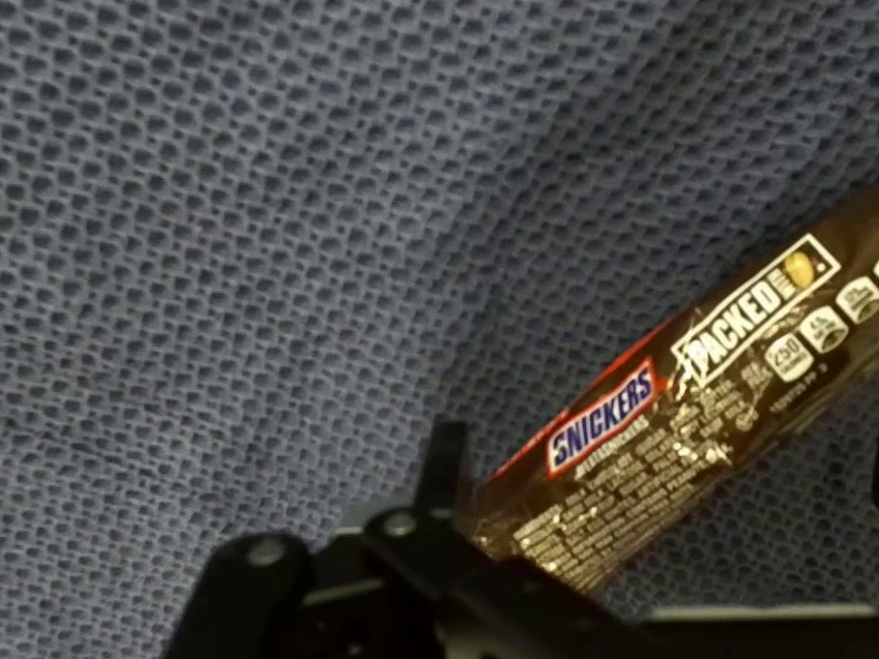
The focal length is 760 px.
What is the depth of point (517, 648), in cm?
8.4
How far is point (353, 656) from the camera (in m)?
0.109
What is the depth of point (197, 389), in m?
0.176
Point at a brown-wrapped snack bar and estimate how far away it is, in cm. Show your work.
Pixel: (725, 381)
Opposite edges: (690, 307), (787, 433)
Apparent size = √((787 - 690)² + (433 - 307)²) = 159 px
Actual size ≈ 3.3 cm
Distance = focal length · actual size / apparent size = 760 · 3.3 / 159 = 15.8 cm
